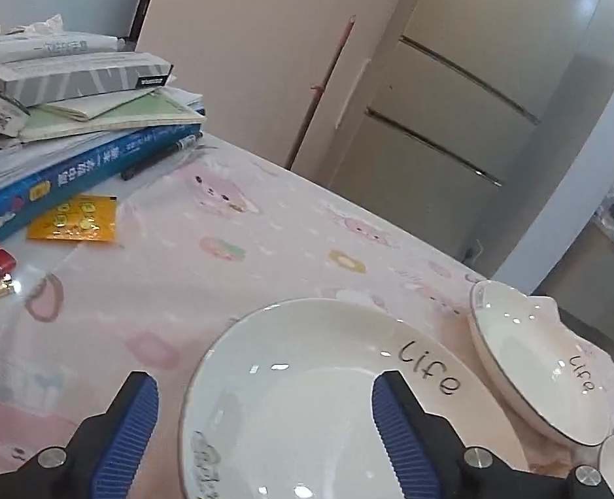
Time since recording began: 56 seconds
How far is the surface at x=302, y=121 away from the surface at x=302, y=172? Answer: Approximately 19 centimeters.
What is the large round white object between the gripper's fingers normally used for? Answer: It is normally used for holding or serving food.
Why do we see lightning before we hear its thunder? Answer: Light travels much faster through air than sound does.
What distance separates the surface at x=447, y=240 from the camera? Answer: 133 centimeters, roughly.
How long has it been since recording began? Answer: 56 seconds
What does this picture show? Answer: A gripper is over a table with a pink patterned cloth, white dishes, and a stack of books and papers.
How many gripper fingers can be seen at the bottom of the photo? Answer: There are two gripper fingers.
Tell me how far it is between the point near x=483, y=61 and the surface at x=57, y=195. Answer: The distance is about 116 centimeters.
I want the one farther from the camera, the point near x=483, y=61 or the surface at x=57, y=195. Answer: I think the point near x=483, y=61.
